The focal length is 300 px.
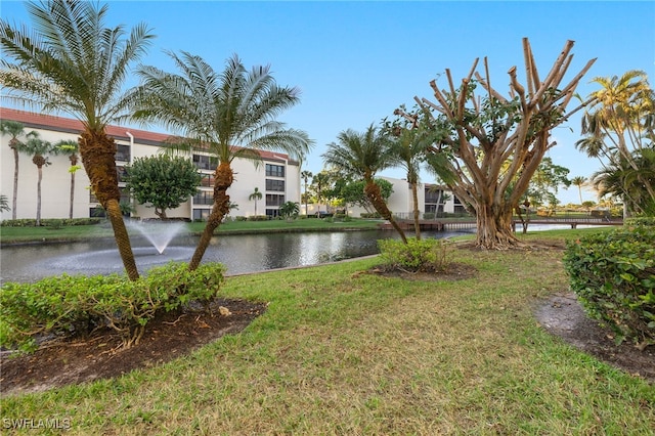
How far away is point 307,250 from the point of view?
17.3m

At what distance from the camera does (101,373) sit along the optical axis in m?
2.98

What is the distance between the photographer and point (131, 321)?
11.5 feet

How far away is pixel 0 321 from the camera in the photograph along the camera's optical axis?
2994mm

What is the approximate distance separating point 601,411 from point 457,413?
3.48 feet

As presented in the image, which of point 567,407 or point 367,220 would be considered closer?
point 567,407

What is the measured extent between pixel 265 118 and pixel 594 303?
662cm

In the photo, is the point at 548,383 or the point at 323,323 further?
the point at 323,323

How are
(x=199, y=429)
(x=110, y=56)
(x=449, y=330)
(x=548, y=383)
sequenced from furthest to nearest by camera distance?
(x=110, y=56) > (x=449, y=330) > (x=548, y=383) > (x=199, y=429)

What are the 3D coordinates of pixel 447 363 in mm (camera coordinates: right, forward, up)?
(1208, 2971, -1465)

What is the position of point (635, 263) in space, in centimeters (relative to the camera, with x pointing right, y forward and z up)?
(265, 254, -39)

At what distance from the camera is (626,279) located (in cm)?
266

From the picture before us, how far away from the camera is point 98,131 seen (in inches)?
195

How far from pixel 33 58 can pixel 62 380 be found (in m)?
4.64

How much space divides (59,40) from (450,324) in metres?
7.13

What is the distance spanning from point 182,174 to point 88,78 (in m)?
29.8

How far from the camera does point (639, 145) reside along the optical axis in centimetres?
1889

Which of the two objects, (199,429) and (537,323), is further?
(537,323)

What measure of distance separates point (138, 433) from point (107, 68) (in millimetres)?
5489

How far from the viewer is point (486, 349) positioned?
3.24m

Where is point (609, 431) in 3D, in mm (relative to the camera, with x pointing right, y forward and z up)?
(1925, 2020, -1457)

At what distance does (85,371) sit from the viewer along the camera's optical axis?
3029 millimetres

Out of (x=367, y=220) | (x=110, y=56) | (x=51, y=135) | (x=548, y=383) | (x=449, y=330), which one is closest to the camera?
(x=548, y=383)
